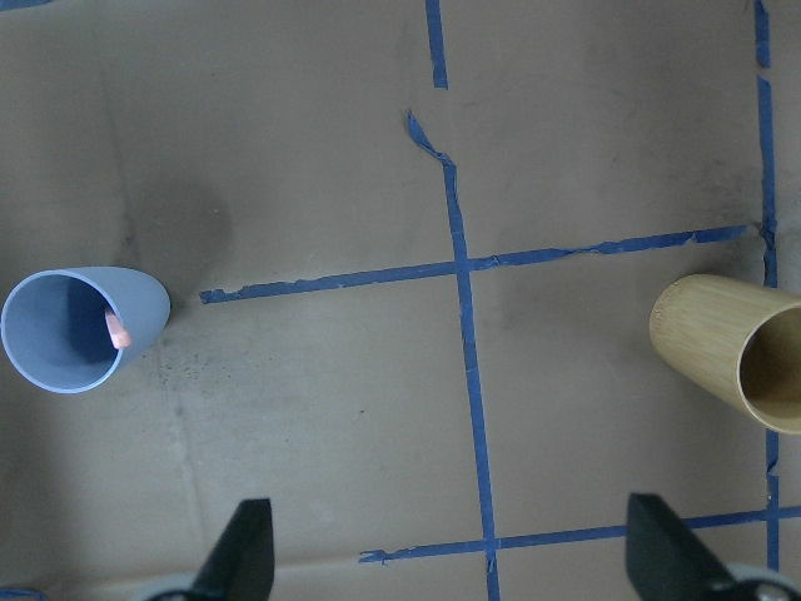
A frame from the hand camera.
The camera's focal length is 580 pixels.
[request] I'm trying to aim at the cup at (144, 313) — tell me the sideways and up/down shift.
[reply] 0.19 m left / 0.03 m up
